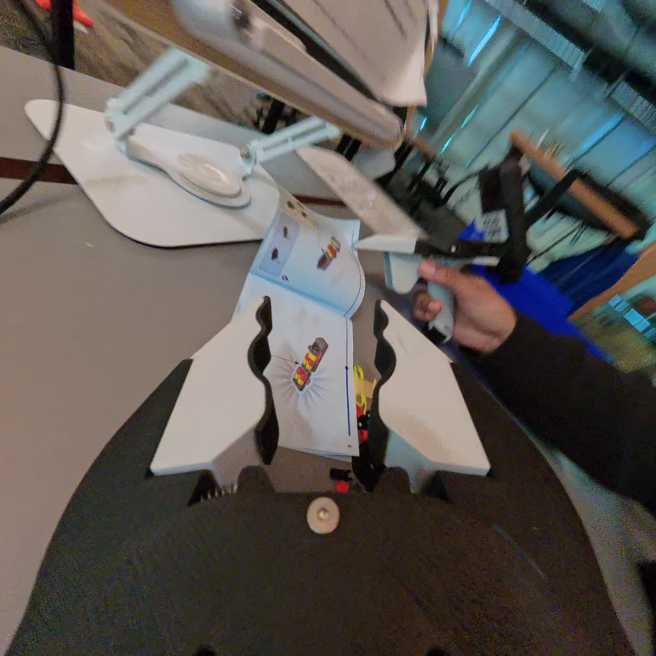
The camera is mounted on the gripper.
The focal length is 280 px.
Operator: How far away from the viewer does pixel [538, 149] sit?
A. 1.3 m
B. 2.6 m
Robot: A. 1.3 m
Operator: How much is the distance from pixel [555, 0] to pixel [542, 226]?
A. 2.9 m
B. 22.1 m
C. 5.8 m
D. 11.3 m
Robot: A. 2.9 m
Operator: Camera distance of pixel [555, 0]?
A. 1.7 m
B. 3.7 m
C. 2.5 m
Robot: B. 3.7 m
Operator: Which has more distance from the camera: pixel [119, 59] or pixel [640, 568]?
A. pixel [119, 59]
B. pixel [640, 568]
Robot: A. pixel [119, 59]
